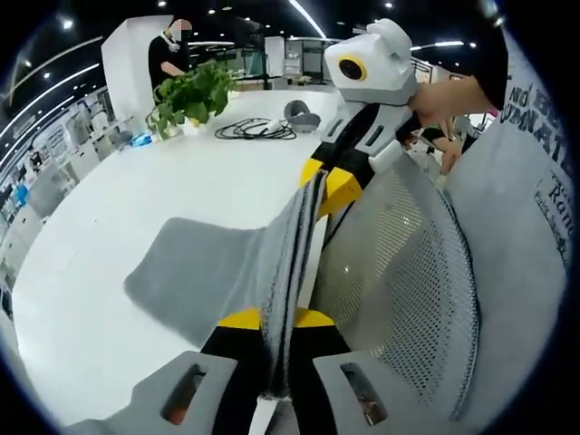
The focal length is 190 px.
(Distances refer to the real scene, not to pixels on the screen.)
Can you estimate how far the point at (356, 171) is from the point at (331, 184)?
2.3 centimetres
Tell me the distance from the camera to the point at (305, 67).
438.0 centimetres
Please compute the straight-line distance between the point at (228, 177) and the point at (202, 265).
24.9 centimetres
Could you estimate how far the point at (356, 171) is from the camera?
13.8 centimetres
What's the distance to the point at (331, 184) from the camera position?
14.8 centimetres
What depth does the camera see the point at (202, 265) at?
27.6 centimetres
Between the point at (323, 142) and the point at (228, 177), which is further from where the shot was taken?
The point at (228, 177)
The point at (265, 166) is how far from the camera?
48.0 centimetres
